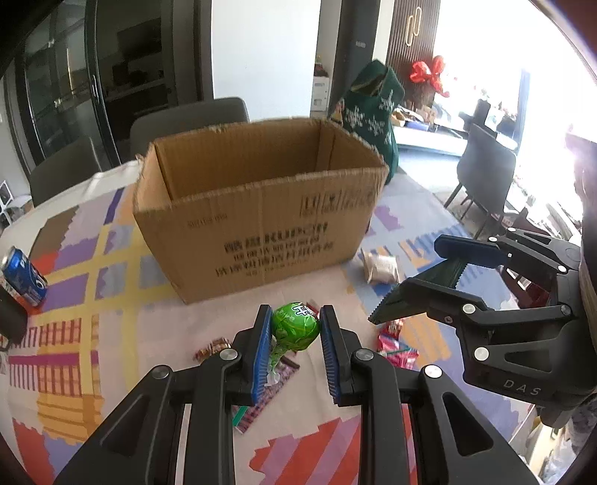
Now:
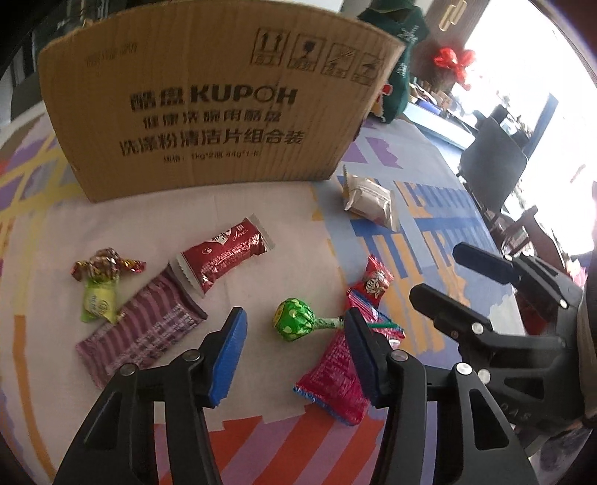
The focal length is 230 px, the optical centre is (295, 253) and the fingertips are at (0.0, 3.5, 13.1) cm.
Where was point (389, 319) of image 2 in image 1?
[406, 346]
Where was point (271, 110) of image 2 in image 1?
[313, 236]
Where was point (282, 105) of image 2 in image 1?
[319, 232]
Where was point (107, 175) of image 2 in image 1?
[203, 288]
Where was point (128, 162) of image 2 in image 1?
[221, 279]
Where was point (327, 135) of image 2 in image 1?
[348, 239]
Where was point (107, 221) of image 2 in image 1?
[205, 317]
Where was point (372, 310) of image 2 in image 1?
[395, 342]
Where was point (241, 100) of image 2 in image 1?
[295, 236]
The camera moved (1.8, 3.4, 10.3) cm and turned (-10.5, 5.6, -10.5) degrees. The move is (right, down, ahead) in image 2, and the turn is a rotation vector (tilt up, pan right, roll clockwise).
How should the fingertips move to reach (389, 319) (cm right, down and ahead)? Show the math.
Same point in image 1: (406, 346)
Lens distortion: too large to triangulate
Depth by eye: about 15.8 cm
Right of the camera: about 7.0 cm
Down from the camera: about 5.0 cm
Offset = (right, down, depth) - fingertips = (7.0, 5.0, 15.8) - (0.0, 3.5, 13.1) = (7.0, 1.5, 2.7) cm
Between the fingers? no
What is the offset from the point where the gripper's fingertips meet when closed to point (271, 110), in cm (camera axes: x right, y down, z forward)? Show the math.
Same point in image 1: (313, 236)
Lens distortion: too large to triangulate
Depth by eye: about 12.8 cm
Right of the camera: about -1.6 cm
Down from the camera: about -9.3 cm
Offset = (right, down, depth) - fingertips = (-1.6, -9.3, 12.8) - (0.0, 3.5, 13.1) = (-1.6, -12.8, -0.3) cm
Between the fingers? no
